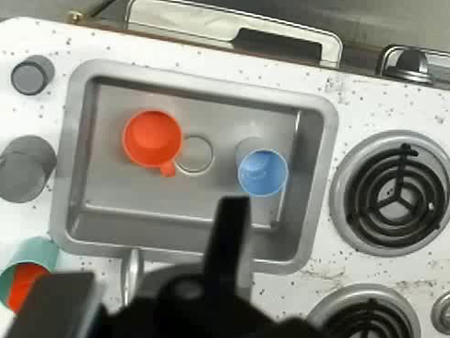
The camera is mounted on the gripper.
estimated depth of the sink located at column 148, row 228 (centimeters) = 67.7
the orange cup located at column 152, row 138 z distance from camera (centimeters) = 64.3
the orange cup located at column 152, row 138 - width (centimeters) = 5.6
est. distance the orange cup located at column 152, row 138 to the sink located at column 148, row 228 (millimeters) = 96
